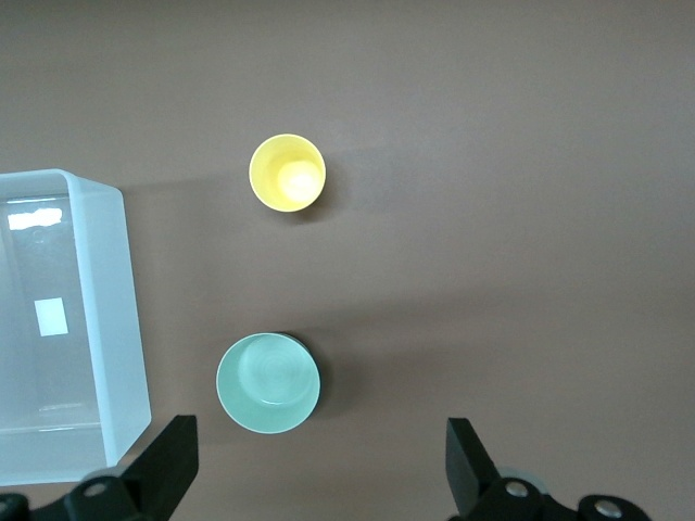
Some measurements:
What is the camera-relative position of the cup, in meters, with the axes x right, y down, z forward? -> (-0.071, -0.106, 0.480)
